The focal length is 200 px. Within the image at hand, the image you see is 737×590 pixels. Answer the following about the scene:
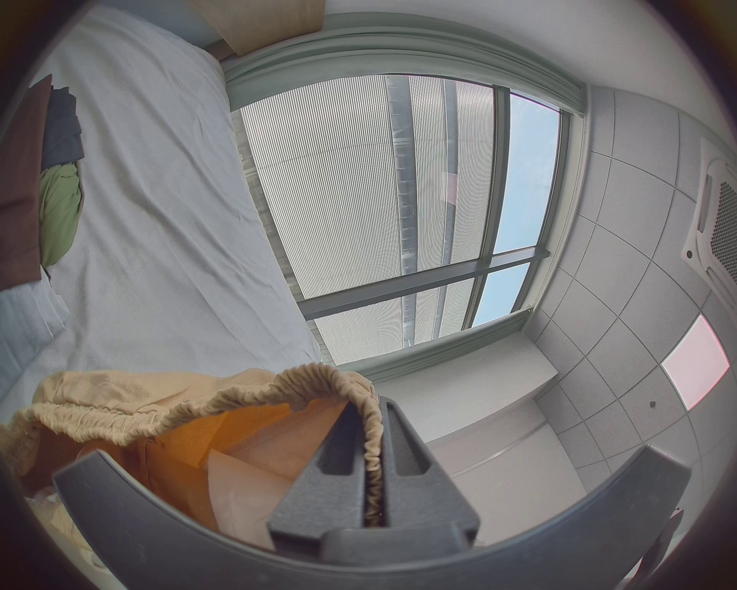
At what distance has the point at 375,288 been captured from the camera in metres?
1.554

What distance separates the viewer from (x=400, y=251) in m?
1.461

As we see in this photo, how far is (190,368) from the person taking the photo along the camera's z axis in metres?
0.313

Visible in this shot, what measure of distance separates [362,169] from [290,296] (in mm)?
883

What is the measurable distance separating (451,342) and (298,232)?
1.784 meters

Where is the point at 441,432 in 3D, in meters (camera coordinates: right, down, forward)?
(0.712, 1.348, 1.648)

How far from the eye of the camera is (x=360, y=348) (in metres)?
1.885

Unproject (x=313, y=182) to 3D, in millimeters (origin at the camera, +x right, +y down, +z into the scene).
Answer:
(-314, -640, 1017)

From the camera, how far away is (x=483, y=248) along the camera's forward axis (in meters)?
1.642

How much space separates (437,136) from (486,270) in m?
1.172

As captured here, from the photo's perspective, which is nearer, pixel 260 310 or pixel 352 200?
pixel 260 310

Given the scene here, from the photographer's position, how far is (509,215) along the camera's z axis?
149.0 cm

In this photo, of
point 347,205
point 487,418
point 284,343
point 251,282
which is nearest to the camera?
point 251,282

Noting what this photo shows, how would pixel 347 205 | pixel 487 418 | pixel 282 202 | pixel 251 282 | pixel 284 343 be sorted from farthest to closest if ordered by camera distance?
1. pixel 487 418
2. pixel 347 205
3. pixel 282 202
4. pixel 284 343
5. pixel 251 282

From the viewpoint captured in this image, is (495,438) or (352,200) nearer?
(352,200)

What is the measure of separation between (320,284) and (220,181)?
0.989 metres

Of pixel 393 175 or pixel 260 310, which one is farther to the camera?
pixel 393 175

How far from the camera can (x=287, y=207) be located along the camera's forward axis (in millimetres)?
1062

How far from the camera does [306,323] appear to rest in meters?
1.433

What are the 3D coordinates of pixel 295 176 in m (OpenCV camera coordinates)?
(-0.407, -0.656, 0.969)

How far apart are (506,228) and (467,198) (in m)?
0.597

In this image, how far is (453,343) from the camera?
2019mm

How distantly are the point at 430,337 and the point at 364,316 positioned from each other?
35.05 inches
